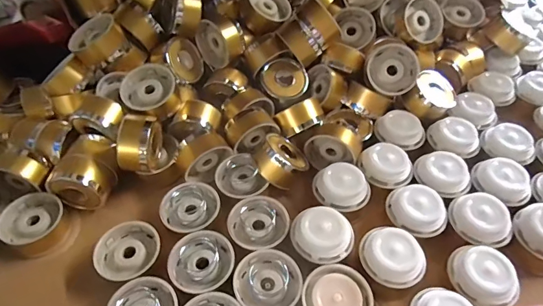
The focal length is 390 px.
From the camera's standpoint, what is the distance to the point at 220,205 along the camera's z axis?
0.443 m

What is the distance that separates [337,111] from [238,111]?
0.146 meters

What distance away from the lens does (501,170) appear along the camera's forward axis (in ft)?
1.487

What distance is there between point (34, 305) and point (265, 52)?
40.2 cm

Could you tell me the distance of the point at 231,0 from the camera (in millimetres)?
559

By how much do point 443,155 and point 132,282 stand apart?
1.238 feet

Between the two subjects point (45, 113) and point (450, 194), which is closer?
point (450, 194)

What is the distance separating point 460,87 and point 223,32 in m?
0.354

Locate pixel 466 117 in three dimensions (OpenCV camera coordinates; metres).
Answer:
(0.266, -0.049, 0.528)

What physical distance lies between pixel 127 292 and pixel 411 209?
0.302m

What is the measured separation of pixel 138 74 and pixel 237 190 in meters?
0.195

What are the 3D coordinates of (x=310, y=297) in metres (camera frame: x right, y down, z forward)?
(0.037, 0.140, 0.373)

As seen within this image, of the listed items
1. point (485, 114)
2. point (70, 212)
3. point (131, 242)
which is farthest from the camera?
point (485, 114)

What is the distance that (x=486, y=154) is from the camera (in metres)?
0.498

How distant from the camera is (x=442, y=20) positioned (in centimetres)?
56.7

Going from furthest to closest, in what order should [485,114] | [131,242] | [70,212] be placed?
[485,114]
[70,212]
[131,242]

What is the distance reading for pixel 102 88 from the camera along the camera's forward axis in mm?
492

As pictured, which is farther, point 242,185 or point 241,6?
point 241,6

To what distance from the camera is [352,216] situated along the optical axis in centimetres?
44.2

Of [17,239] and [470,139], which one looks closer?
[17,239]

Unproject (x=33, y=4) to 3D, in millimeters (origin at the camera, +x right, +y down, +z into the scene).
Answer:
(-409, -255, 664)

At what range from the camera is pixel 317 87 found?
1.816 ft

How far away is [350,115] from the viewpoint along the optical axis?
545mm
